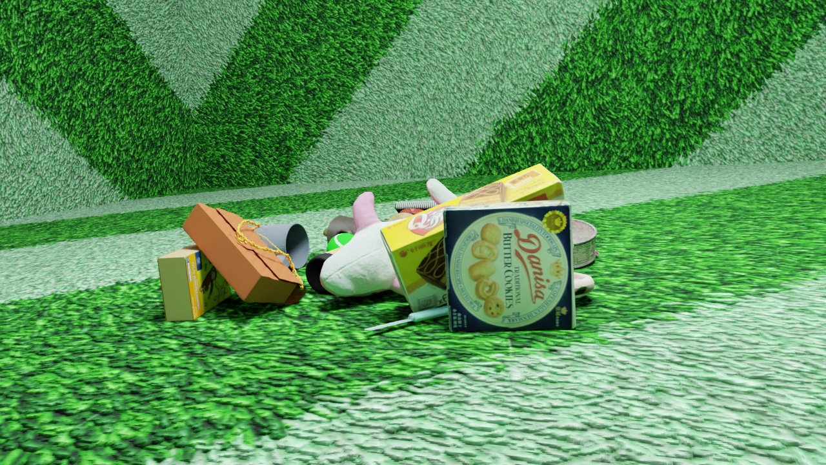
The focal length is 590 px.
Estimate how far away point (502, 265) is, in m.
0.662
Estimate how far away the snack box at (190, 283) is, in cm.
86.1
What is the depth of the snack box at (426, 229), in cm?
76.1
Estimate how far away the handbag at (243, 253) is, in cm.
85.6
